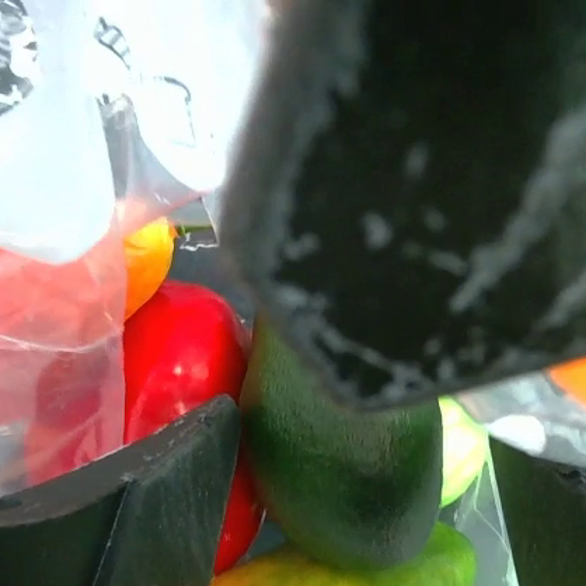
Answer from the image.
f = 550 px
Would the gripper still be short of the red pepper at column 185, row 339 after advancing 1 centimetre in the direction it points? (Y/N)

Y

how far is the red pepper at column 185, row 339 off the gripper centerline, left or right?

left 2.2 inches

